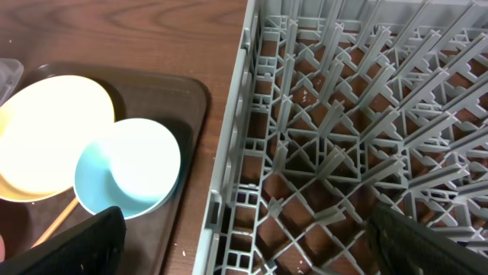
Query: Would a gripper nudging the yellow plate seen at (57, 133) straight to the image's closest side edge push it left or right?
(A) left
(B) right
Result: A
Query: If I push the yellow plate seen at (57, 133) from its left side, will it move toward the centre or away from the centre of the photo?
(A) away from the centre
(B) toward the centre
Result: B
